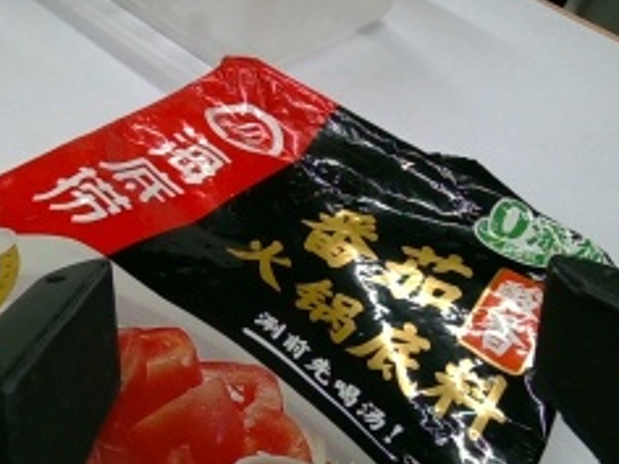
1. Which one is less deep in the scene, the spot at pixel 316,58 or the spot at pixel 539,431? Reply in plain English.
The spot at pixel 539,431 is closer.
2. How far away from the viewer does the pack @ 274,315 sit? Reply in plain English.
I'd estimate 132 millimeters.
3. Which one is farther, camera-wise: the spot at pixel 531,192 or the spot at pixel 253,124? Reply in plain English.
The spot at pixel 531,192 sits farther back.
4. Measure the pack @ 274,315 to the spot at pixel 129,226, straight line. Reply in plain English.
They're about 39 millimeters apart.
